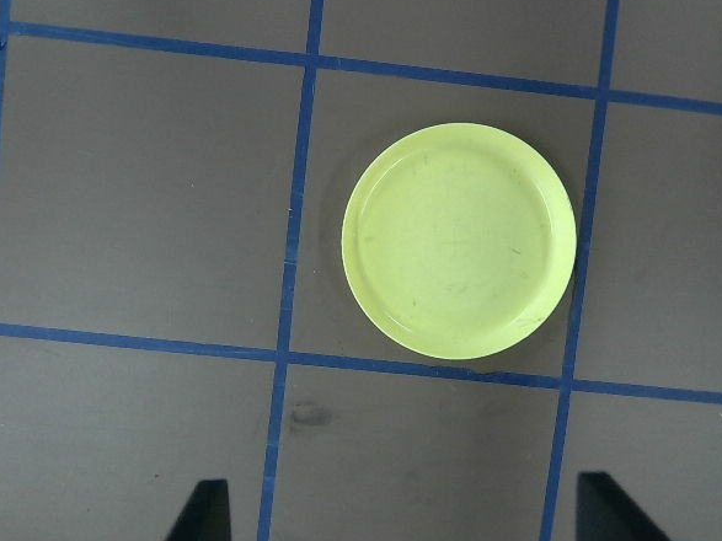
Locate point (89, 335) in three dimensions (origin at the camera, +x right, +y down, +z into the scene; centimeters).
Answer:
(-22.0, 5.2, 45.8)

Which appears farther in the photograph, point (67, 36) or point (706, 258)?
point (706, 258)

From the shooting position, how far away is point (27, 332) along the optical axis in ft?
1.496

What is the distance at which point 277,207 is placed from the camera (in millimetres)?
457

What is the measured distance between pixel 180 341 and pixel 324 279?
127mm

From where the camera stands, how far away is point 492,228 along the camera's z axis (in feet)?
1.513

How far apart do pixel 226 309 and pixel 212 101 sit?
0.543 ft

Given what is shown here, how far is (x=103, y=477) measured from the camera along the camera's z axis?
46.6 cm

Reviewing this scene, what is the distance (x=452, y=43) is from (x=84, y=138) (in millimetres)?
300

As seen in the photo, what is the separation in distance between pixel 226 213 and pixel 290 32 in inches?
5.94

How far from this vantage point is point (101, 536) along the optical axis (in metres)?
0.470

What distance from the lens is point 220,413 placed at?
1.530 feet

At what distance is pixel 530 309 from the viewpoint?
461 mm

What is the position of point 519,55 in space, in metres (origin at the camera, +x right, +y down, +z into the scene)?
(0.127, -0.171, 0.456)

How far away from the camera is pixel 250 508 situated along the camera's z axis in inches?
18.61

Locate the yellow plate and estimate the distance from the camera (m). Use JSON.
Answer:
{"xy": [458, 241], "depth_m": 0.461}
